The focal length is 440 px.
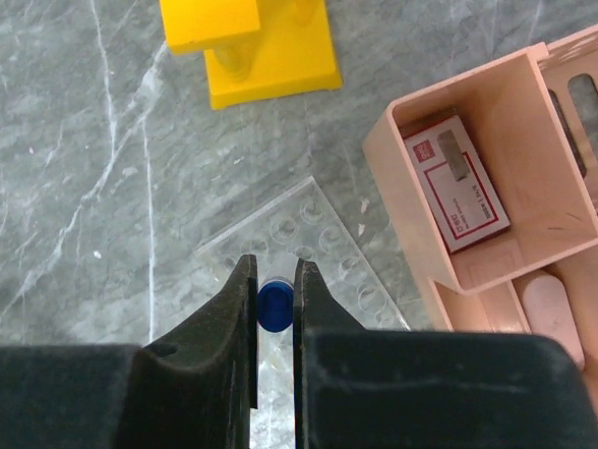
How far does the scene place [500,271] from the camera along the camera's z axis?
0.19 m

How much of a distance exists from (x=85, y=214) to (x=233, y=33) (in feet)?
0.51

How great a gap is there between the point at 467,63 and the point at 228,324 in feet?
0.78

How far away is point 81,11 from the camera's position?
26.6cm

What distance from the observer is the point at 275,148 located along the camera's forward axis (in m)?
0.27

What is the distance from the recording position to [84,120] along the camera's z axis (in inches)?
10.52

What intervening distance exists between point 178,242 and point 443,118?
172 mm

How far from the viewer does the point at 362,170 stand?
0.27 m

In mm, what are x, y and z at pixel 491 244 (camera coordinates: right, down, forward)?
(104, 11, 237)

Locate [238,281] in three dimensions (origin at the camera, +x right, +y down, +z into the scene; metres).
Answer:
(-0.016, 0.015, 0.120)

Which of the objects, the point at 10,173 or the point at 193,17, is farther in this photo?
the point at 10,173

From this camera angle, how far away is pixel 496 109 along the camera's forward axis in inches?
8.49

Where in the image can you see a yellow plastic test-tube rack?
(268, 37)

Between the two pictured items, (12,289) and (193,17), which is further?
(12,289)

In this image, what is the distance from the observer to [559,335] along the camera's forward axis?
213mm

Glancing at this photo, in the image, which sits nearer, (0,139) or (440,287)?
(440,287)

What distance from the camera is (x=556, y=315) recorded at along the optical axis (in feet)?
0.69

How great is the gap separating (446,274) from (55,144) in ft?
0.78

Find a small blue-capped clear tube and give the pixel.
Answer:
[275, 306]

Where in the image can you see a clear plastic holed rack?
(315, 230)
